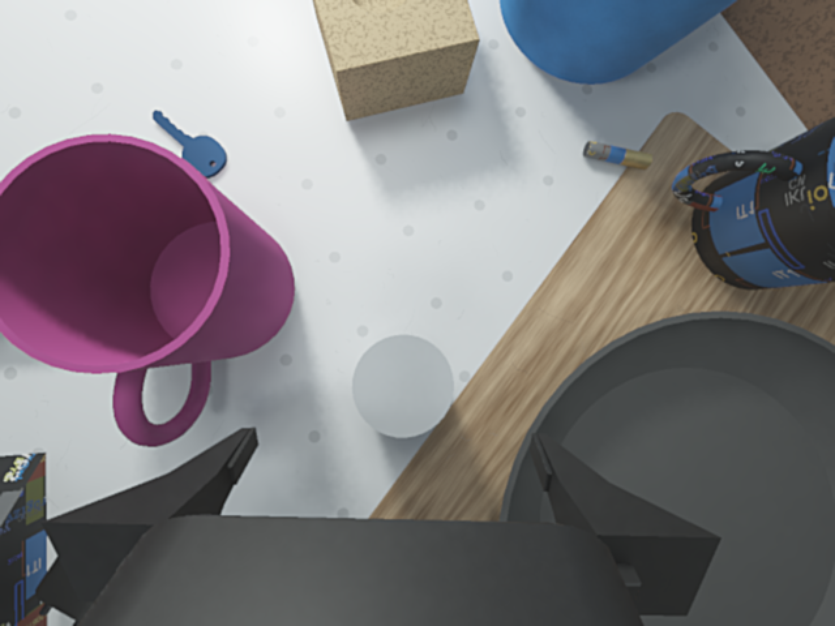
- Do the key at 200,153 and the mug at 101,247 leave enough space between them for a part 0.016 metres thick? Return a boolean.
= true
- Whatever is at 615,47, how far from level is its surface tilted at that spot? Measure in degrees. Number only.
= 79
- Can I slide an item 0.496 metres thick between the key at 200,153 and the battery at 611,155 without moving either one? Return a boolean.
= false
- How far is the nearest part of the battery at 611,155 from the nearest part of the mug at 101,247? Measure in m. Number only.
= 0.208
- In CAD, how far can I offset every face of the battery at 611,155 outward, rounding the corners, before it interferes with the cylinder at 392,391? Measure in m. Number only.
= 0.167
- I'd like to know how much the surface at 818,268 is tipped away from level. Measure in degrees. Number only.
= 89
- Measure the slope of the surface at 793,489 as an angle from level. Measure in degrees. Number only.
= 0
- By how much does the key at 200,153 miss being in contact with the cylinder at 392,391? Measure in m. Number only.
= 0.148
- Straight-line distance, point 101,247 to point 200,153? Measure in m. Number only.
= 0.088
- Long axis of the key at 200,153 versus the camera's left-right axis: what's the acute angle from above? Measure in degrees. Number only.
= 42
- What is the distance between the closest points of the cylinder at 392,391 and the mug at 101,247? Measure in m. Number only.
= 0.055
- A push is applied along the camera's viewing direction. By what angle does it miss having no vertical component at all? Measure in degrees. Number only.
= 84
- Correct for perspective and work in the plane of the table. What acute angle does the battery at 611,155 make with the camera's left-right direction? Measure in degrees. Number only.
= 10
